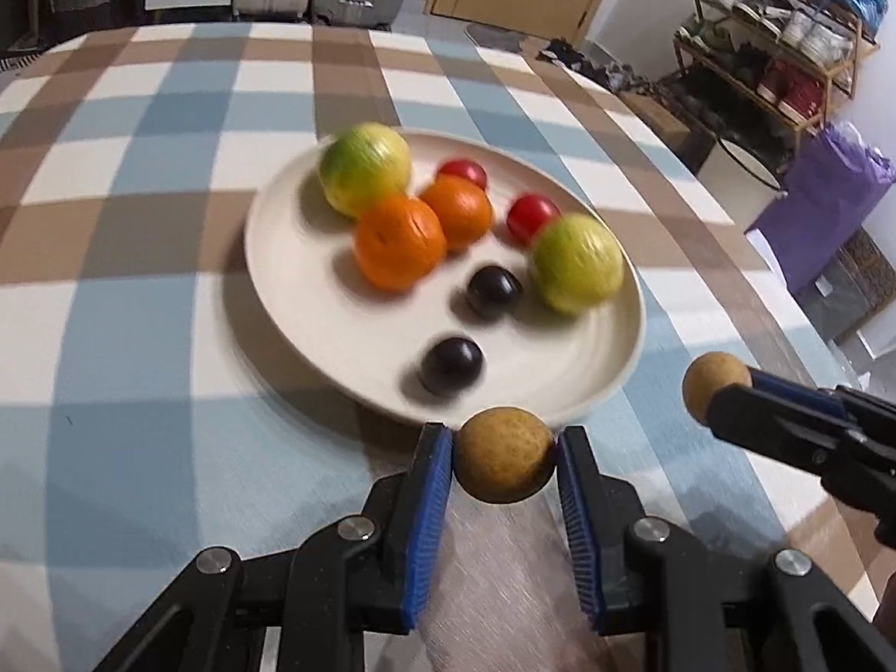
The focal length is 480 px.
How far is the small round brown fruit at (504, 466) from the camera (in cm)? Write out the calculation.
Physical size ~ 2.6 cm
Endpoints: (504, 406), (504, 504)
Apparent size = 504 - 406 = 98 px
Depth = focal length * physical size / apparent size = 480 * 2.6 / 98 = 12.7 cm
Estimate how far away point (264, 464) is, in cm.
14.8
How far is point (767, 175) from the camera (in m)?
1.220
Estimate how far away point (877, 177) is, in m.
0.971
